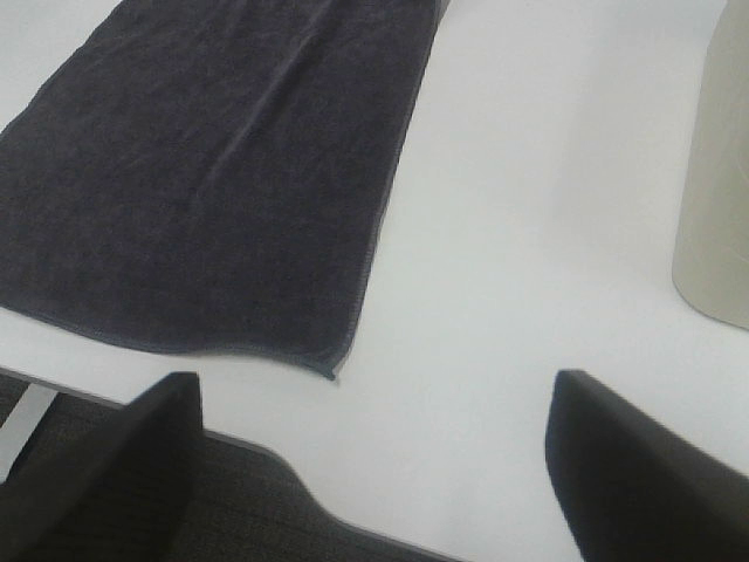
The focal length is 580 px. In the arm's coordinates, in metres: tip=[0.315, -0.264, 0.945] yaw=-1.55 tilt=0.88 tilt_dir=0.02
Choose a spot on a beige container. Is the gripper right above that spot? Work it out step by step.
Beige container: pixel (716, 187)
Spot straight below the gripper: (366, 525)
Offset right in the image ~ 0.201 m
Offset up in the image ~ 0.170 m
Image right, in the arm's axes = (cos(yaw), sin(yaw)) = (cos(-1.55), sin(-1.55)) = (0.021, -1.000)
Image up, in the arm's axes = (-sin(yaw), cos(yaw)) = (1.000, 0.021)
Move = offset right * image right + offset up * image up = 0.201 * (0.021, -1.000) + 0.170 * (1.000, 0.021) = (0.174, -0.197) m
Goal = tip + move = (0.315, -0.264) + (0.174, -0.197) = (0.489, -0.461) m
Length of the move = sqrt(0.174**2 + (-0.197)**2) = 0.263 m
Lined up (within 0.02 m)? 0.263 >= 0.02, so no
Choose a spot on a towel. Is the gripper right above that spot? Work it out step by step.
Towel: pixel (222, 164)
Spot straight below the gripper: (366, 525)
Offset right in the image ~ -0.113 m
Offset up in the image ~ 0.261 m
Image right, in the arm's axes = (cos(yaw), sin(yaw)) = (cos(-1.55), sin(-1.55)) = (0.021, -1.000)
Image up, in the arm's axes = (-sin(yaw), cos(yaw)) = (1.000, 0.021)
Move = offset right * image right + offset up * image up = -0.113 * (0.021, -1.000) + 0.261 * (1.000, 0.021) = (0.259, 0.118) m
Goal = tip + move = (0.315, -0.264) + (0.259, 0.118) = (0.574, -0.146) m
Length of the move = sqrt(0.259**2 + 0.118**2) = 0.285 m
Lined up (within 0.02 m)? 0.285 >= 0.02, so no
